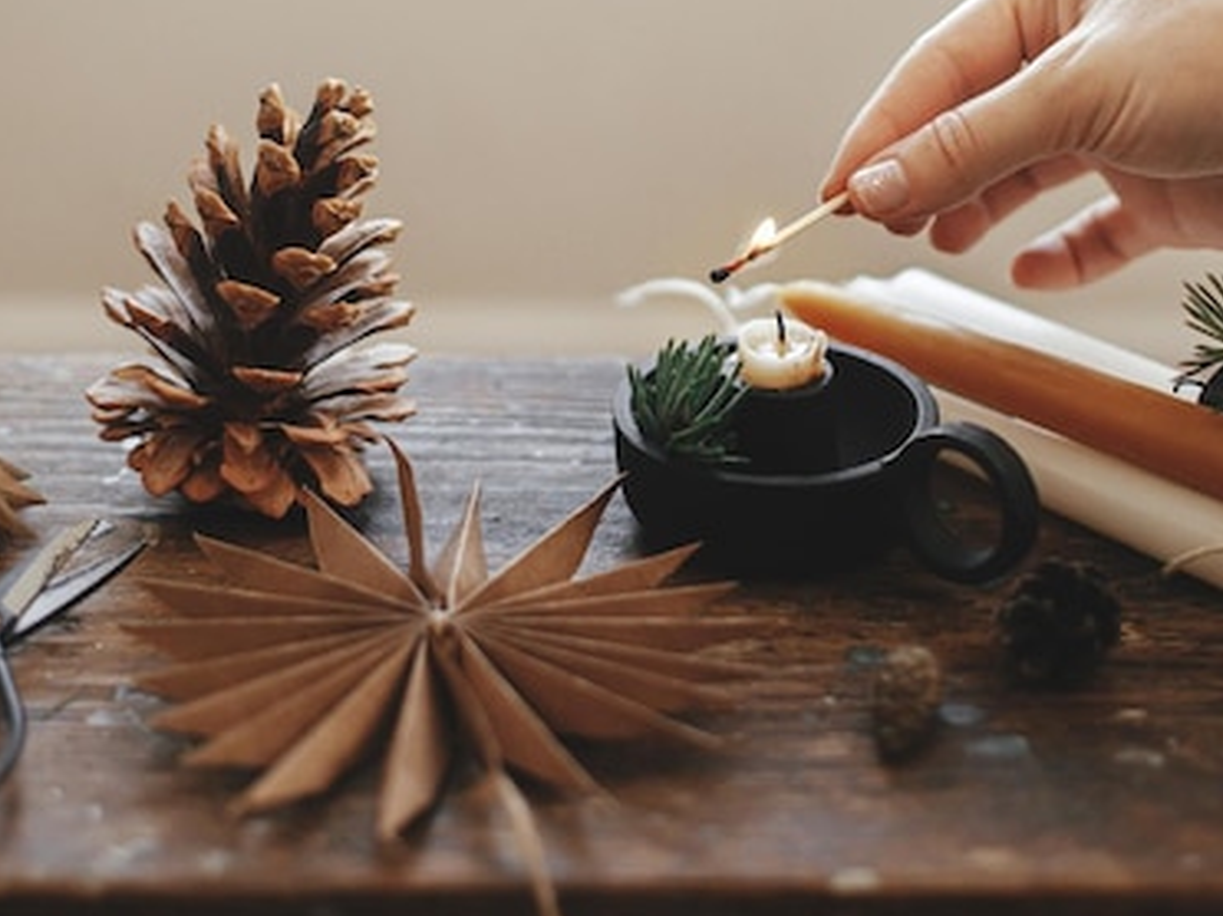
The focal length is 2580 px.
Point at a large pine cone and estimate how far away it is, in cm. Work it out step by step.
Pixel: (265, 317)
Opposite edges: (219, 495), (324, 84)
Size in pixels = sqrt((324 - 219)**2 + (495 - 84)**2) = 424 px
True size ~ 12.9 cm
Distance = focal length * true size / size in pixels = 2580 * 12.9 / 424 = 78.5 cm
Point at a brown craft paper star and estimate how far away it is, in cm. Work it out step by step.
Pixel: (430, 660)
Opposite edges: (146, 680), (733, 634)
Size in pixels = sqrt((733 - 146)**2 + (680 - 634)**2) = 589 px
True size ~ 15.7 cm
Distance = focal length * true size / size in pixels = 2580 * 15.7 / 589 = 68.8 cm
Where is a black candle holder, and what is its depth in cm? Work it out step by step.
Pixel: (835, 482)
Opposite edges: (624, 476), (1036, 489)
Size in pixels = sqrt((1036 - 624)**2 + (489 - 476)**2) = 412 px
True size ~ 12.0 cm
Distance = focal length * true size / size in pixels = 2580 * 12.0 / 412 = 75.1 cm
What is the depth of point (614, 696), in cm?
67.3
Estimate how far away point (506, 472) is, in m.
0.829
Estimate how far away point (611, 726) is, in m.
0.672
